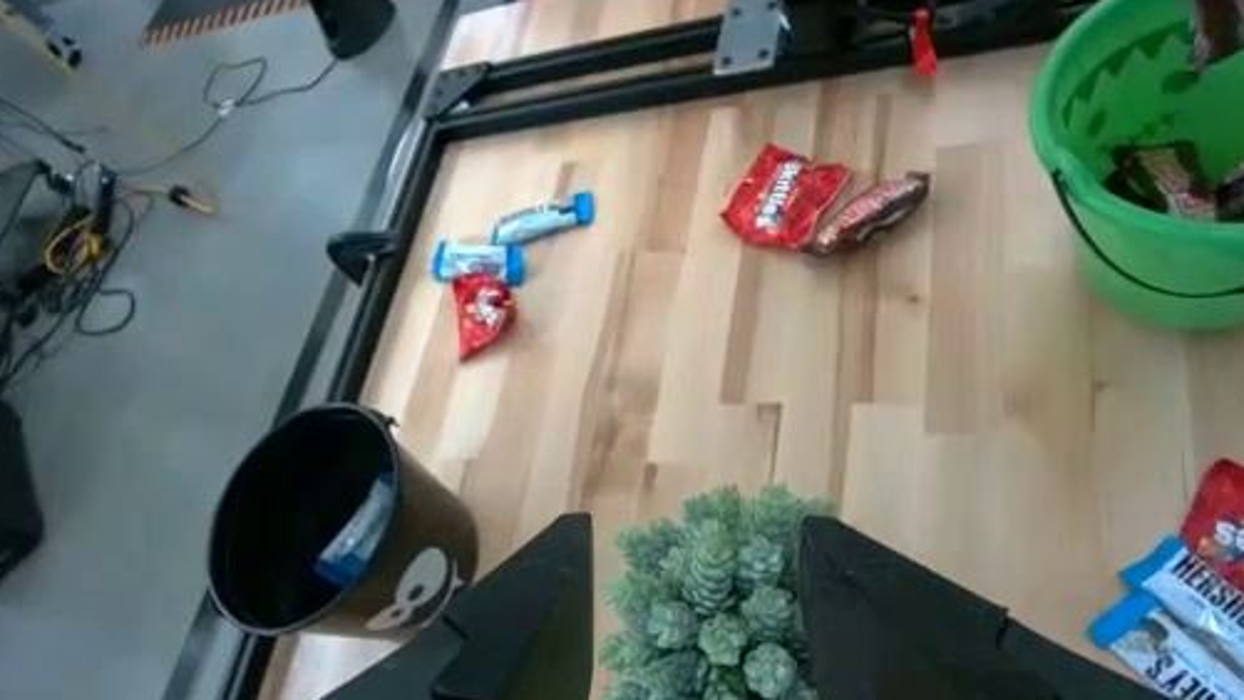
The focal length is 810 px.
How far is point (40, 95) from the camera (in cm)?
336.4
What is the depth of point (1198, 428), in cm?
41.7
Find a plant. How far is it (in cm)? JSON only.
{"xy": [708, 698], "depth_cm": 33.5}
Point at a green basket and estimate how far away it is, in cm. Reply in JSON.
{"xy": [1195, 276], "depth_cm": 35.1}
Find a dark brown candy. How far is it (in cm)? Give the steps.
Position in the image: (875, 212)
Edges: (808, 255), (928, 175)
Size in pixels = √((928 − 808)² + (255 − 175)²) = 144 px
True size ≈ 9.2 cm
Distance from the camera = focal length × true size / size in pixels = 810 × 9.2 / 144 = 51.7 cm
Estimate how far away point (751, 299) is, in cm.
56.4
